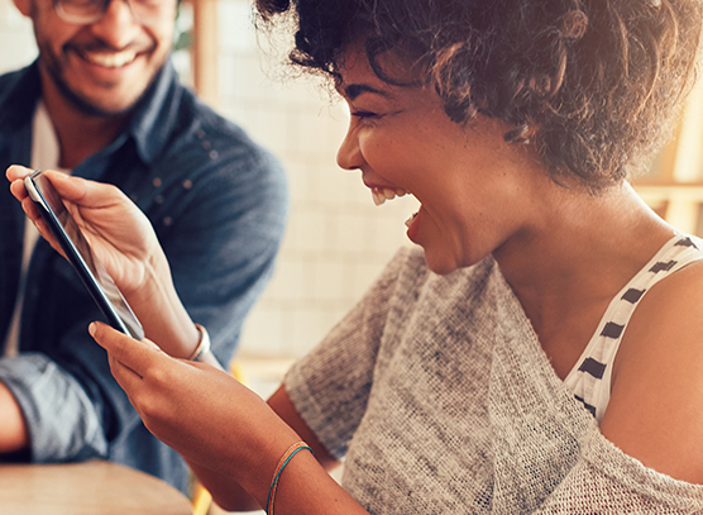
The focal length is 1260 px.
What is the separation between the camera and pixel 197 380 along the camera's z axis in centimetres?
103

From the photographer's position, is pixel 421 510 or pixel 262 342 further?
pixel 262 342

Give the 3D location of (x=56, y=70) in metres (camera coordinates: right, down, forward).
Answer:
(-0.45, -0.28, 1.91)

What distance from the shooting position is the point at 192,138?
1.91 meters

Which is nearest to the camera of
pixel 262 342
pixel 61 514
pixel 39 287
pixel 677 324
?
pixel 677 324

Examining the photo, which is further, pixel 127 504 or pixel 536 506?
pixel 127 504

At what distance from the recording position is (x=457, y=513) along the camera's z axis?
3.43 feet

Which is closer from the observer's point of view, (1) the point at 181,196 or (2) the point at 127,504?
(2) the point at 127,504

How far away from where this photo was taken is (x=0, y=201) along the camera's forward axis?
1891 mm

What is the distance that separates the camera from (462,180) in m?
1.06

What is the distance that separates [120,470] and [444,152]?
66 cm

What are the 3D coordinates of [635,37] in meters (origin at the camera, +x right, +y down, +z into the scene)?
(0.23, -0.18, 1.02)

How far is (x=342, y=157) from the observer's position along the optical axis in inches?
44.3

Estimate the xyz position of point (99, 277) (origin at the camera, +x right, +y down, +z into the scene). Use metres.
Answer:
(-0.24, 0.02, 1.19)

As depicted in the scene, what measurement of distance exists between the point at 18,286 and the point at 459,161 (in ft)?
3.36

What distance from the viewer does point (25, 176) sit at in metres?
1.11

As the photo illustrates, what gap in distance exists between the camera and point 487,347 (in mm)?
1141

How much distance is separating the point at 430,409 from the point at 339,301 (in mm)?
2463

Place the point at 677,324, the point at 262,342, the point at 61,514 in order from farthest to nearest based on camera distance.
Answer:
the point at 262,342
the point at 61,514
the point at 677,324

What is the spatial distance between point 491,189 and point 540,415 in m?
0.19

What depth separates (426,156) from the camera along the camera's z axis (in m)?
1.06

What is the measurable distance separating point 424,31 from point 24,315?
3.34 feet

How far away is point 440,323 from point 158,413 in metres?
0.29
